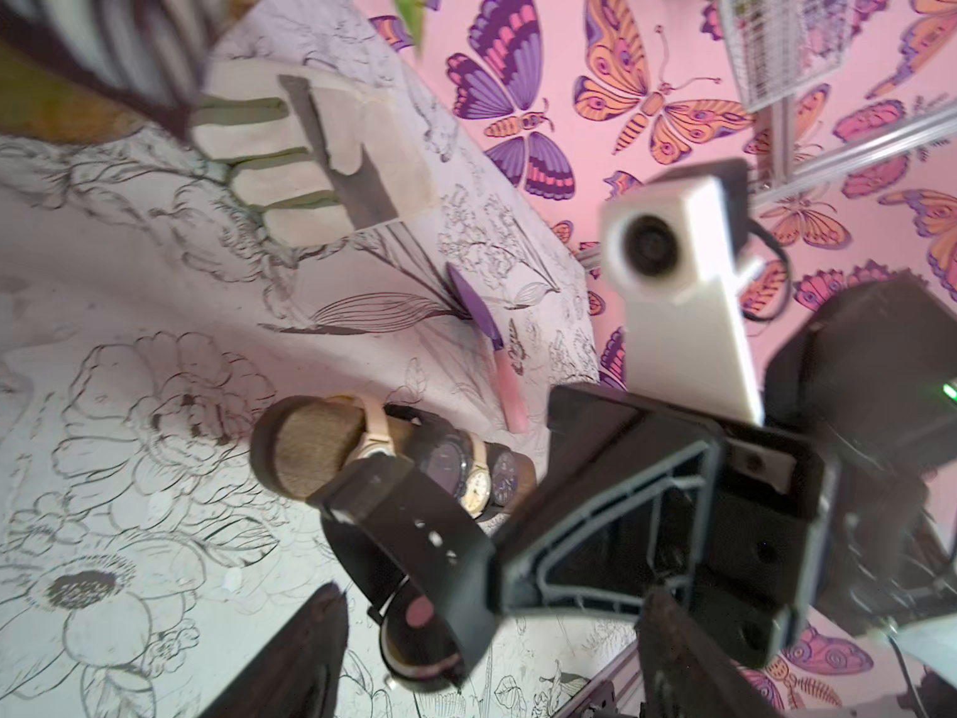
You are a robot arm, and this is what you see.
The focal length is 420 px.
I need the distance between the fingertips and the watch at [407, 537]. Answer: 26 mm.
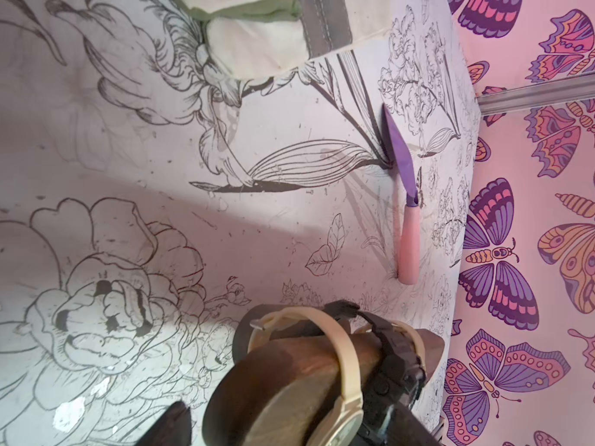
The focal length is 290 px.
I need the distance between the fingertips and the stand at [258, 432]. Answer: 11 mm.
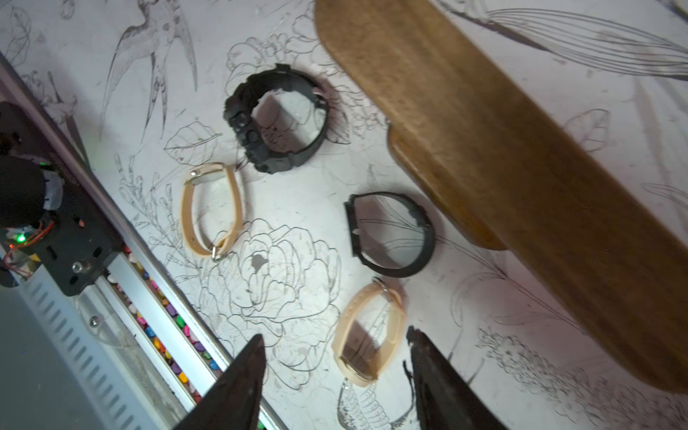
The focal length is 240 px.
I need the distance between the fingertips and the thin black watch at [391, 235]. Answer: 119 mm.
